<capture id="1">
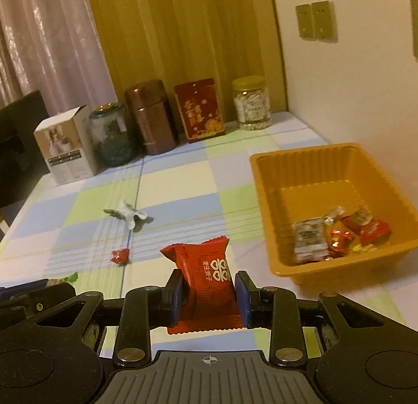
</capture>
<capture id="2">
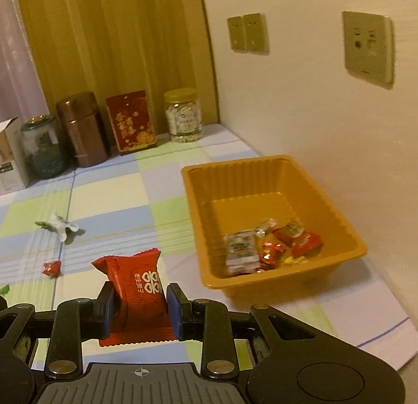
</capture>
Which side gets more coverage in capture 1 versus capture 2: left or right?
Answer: Left.
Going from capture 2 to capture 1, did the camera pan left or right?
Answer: Left.
